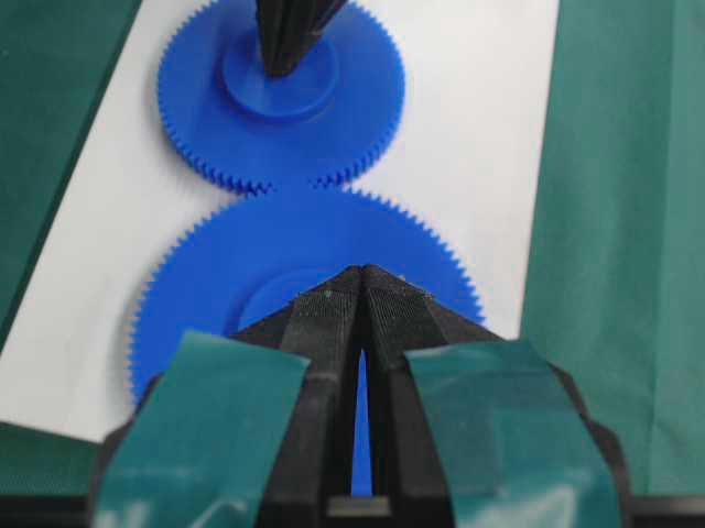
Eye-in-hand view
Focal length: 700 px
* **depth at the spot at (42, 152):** 0.338 meters
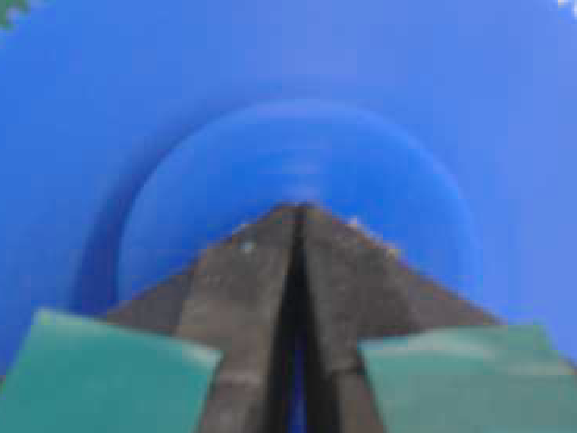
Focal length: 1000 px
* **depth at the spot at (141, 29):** 0.152 meters
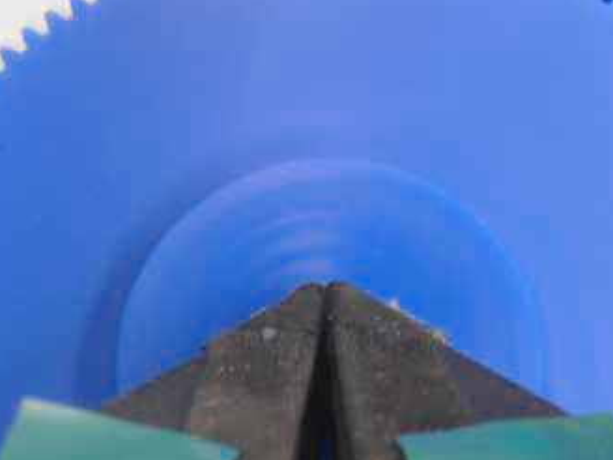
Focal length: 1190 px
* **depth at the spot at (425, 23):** 0.159 meters
